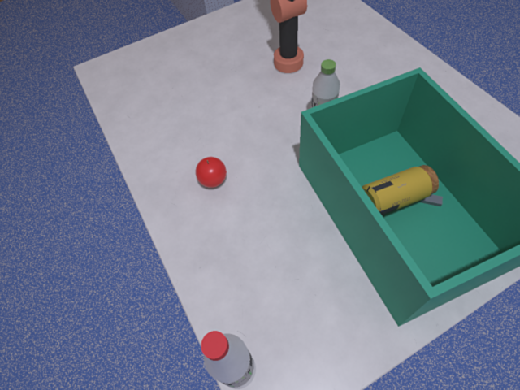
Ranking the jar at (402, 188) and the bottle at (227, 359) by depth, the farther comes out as the jar.
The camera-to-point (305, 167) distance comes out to 780mm.
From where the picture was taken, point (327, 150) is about 628mm away.
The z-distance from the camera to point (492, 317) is 1228mm.
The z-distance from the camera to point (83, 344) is 1273mm.
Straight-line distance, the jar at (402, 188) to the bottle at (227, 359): 441mm.
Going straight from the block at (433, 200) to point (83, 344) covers 1211mm.
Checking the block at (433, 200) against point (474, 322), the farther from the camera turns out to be point (474, 322).
